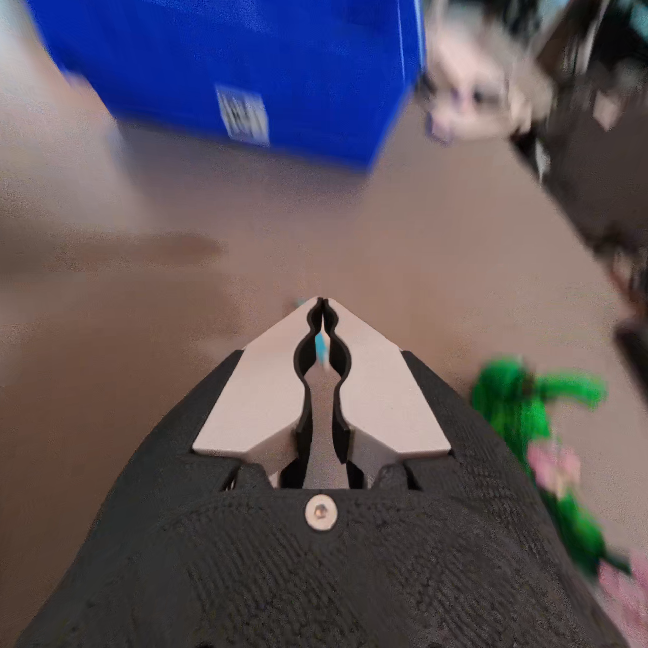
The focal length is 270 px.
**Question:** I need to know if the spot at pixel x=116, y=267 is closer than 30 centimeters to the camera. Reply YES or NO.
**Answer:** YES.

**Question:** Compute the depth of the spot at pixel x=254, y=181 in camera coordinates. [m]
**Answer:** 0.270 meters.

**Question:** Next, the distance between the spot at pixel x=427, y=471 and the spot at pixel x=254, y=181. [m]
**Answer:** 0.287 meters or so.

